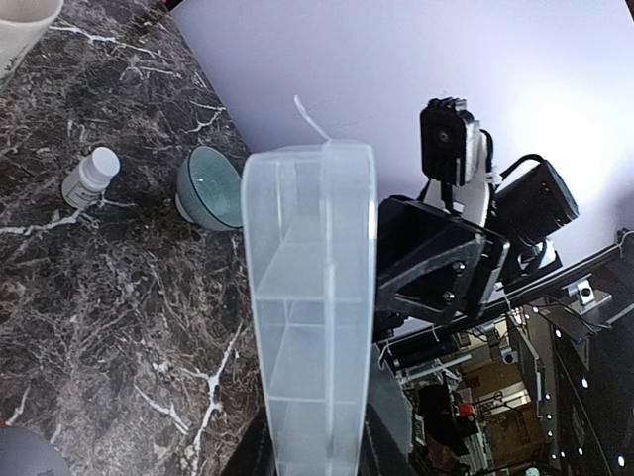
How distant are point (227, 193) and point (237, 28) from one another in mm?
448

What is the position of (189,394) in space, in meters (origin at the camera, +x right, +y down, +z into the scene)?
(-0.116, 0.151, 0.296)

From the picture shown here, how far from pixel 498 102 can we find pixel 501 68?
0.072 metres

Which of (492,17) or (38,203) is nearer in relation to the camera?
(38,203)

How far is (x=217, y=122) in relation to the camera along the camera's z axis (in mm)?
576

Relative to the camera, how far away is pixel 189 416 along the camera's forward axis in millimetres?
283

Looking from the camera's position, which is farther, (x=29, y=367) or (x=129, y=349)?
(x=129, y=349)

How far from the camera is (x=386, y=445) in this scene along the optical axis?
0.068 meters

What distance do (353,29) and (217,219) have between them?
498 millimetres

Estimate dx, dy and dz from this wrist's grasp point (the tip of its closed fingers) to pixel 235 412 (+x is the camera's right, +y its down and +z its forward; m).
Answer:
(-0.084, 0.137, 0.245)

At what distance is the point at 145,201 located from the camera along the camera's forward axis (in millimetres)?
350

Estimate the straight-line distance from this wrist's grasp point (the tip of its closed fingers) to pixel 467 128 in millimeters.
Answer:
177

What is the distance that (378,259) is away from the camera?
228 millimetres

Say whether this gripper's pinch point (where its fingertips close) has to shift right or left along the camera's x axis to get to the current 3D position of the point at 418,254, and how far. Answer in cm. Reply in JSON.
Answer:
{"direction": "right", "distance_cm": 6.0}

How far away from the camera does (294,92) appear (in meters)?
0.665

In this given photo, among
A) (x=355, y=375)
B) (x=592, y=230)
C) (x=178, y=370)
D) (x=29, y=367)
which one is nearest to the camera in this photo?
(x=355, y=375)

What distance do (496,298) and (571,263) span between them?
0.219 meters

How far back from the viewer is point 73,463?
16.5 centimetres

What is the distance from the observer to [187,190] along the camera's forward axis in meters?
0.350

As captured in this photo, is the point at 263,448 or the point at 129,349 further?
the point at 129,349

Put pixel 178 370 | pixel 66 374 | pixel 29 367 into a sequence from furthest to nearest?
pixel 178 370, pixel 66 374, pixel 29 367

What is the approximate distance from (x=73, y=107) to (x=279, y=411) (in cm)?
37.7

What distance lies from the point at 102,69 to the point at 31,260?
0.908ft

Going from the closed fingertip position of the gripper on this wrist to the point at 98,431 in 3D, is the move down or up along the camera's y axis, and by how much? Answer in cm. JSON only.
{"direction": "down", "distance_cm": 9.3}

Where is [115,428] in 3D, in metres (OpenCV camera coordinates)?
(-0.153, 0.150, 0.211)

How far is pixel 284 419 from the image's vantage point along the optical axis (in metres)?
0.067

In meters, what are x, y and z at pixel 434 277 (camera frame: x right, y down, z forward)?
(0.082, 0.024, 0.210)
